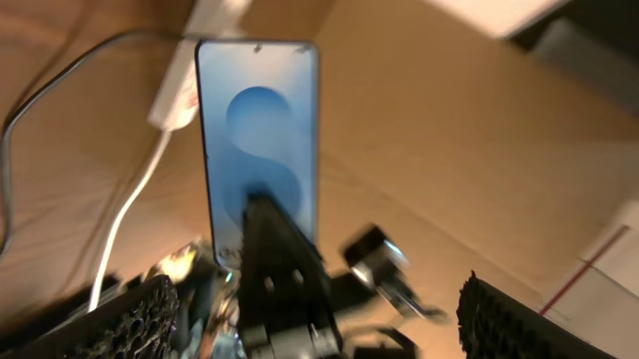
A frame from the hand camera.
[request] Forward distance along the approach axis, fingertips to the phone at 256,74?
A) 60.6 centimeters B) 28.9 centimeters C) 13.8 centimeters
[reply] C
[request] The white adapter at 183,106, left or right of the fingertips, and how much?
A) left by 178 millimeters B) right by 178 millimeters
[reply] A
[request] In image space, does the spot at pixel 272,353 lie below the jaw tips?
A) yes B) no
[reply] A
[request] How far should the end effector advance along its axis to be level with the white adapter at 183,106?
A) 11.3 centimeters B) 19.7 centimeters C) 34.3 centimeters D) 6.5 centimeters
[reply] C
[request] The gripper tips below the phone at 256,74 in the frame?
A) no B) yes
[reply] B
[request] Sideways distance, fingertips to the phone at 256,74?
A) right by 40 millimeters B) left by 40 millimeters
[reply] B
